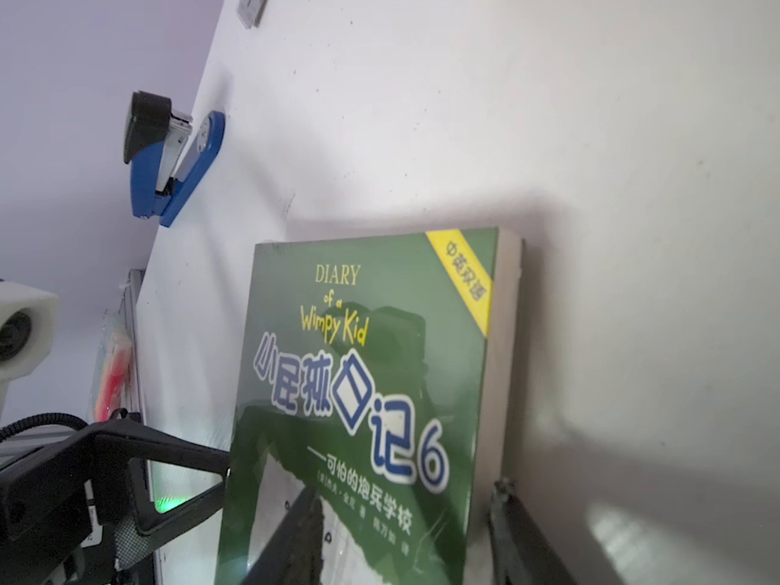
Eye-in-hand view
**Quick one: in the hand's frame, is the green book @ (x=372, y=389) up or down from the tool line, and how far?**
Jog 0.01 m up.

**What depth would a depth sensor at the camera report for the green book @ (x=372, y=389)?**
The green book @ (x=372, y=389) sits about 0.12 m away.

**Estimate how far the green book @ (x=372, y=389) sits to the left or right of the gripper tips.**
I'd say 0.01 m to the left.

